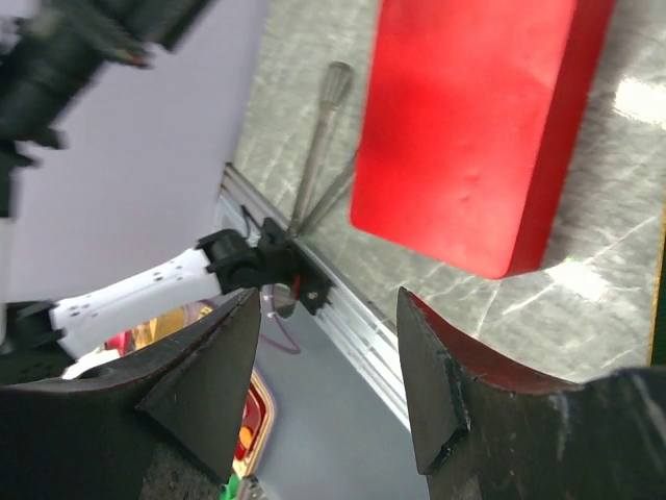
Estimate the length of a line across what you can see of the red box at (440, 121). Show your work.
Real span ≈ 20.2 cm
Edge pixels: (367, 110), (574, 142)
Span in the image = sqrt((574 - 367)^2 + (142 - 110)^2) = 209 px
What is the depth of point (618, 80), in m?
0.323
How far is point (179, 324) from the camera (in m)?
0.934
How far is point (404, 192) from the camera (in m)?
0.408
